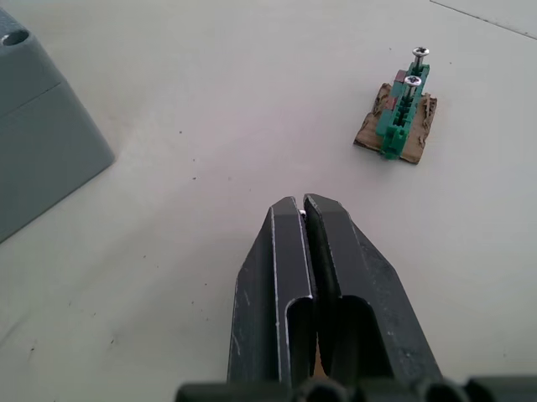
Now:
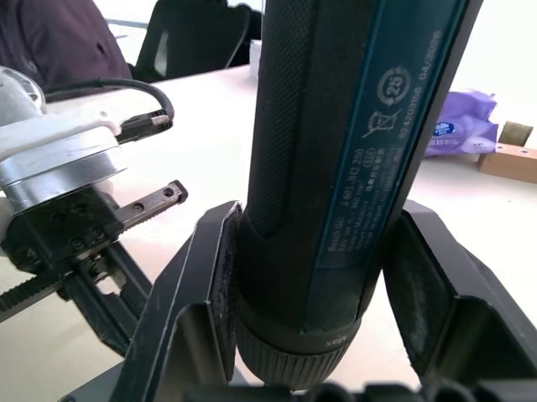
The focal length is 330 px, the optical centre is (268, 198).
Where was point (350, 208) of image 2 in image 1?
moved
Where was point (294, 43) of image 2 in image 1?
moved
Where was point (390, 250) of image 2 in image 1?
on the gripper
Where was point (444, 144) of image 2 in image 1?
out of view
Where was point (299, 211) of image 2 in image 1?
moved
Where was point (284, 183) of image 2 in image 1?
moved
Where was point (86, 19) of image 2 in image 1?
out of view
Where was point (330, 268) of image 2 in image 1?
moved
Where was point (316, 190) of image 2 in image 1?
moved
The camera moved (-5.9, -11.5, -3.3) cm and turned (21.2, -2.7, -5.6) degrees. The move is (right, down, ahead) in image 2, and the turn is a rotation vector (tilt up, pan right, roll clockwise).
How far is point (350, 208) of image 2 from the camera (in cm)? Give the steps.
Match in image 1: it moved, so can't triangulate
Depth by eye ~ 6.3 cm
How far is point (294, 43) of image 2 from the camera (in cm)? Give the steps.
Match in image 1: it moved, so can't triangulate
Depth by eye ~ 5.6 cm
